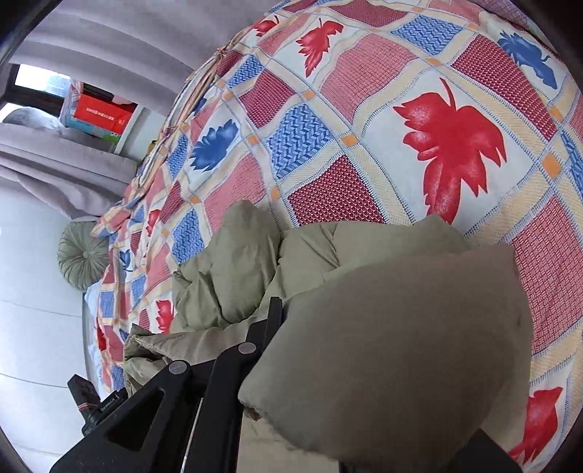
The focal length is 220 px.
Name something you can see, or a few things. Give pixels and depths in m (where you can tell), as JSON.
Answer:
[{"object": "red box", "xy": [102, 116]}, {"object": "round green cushion", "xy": [82, 255]}, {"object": "quilt", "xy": [419, 120], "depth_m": 0.165}, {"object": "jacket", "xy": [394, 346]}]

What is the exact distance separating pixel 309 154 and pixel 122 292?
0.767 m

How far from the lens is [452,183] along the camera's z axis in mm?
147

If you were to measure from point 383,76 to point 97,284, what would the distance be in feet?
3.879

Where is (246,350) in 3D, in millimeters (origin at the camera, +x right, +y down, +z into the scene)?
(-15, 38, 78)

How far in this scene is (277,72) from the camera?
1.063 feet

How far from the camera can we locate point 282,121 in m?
0.305

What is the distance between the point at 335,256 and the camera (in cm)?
20.1

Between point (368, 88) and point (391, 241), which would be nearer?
point (391, 241)

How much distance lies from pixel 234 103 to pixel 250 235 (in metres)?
0.343

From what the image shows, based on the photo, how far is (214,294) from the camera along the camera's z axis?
10.70 inches

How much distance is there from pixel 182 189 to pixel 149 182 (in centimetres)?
32.0

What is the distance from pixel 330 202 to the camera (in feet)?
0.796

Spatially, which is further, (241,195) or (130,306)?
(130,306)

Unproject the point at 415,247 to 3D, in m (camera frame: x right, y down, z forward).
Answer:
(0.099, -0.001, 0.151)

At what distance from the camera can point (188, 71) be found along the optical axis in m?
0.537

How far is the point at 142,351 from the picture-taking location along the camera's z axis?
170 mm

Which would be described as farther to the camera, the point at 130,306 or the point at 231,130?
the point at 130,306
